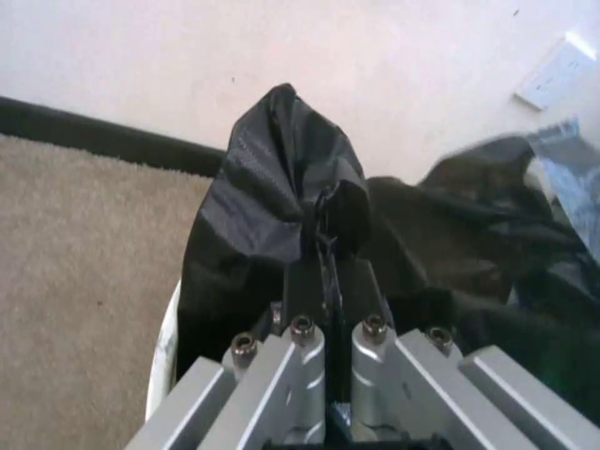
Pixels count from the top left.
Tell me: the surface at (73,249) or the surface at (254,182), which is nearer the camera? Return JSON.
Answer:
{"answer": "surface at (254,182)"}
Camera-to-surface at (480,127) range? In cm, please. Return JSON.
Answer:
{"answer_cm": 54.8}
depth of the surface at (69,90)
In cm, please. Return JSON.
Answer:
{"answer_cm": 43.4}
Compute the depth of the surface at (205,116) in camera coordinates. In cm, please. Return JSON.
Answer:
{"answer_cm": 48.5}
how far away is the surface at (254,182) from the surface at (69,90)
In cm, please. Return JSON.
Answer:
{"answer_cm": 43.7}
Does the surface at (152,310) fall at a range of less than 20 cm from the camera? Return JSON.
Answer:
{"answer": false}
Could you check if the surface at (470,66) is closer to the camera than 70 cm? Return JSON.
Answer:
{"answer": true}
